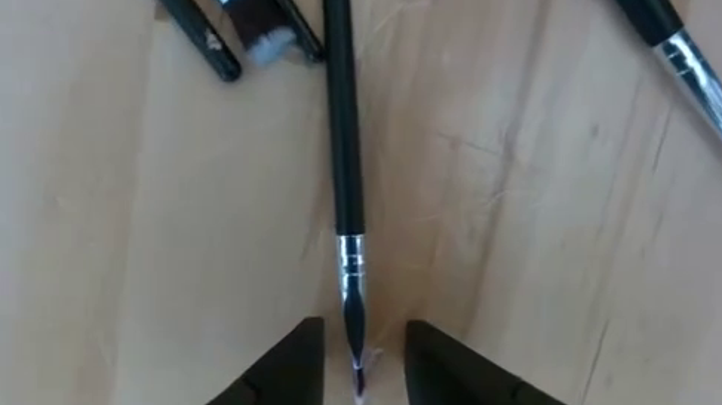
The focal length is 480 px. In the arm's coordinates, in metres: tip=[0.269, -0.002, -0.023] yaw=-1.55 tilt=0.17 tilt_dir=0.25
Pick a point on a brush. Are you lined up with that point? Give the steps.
Brush: at (341, 150)
Going straight down, the gripper lands at: (367, 337)
Offset right in the image ~ -0.006 m
Offset up in the image ~ 0.041 m
Image right, in the arm's axes = (cos(yaw), sin(yaw)) = (cos(-1.55), sin(-1.55)) = (0.021, -1.000)
Image up, in the arm's axes = (-sin(yaw), cos(yaw)) = (1.000, 0.021)
Move = offset right * image right + offset up * image up = -0.006 * (0.021, -1.000) + 0.041 * (1.000, 0.021) = (0.041, 0.007) m
Goal = tip + move = (0.269, -0.002) + (0.041, 0.007) = (0.310, 0.005) m
Distance to move = sqrt(0.041**2 + 0.007**2) = 0.042 m
Lined up (within 0.02 m)? 0.042 >= 0.02, so no
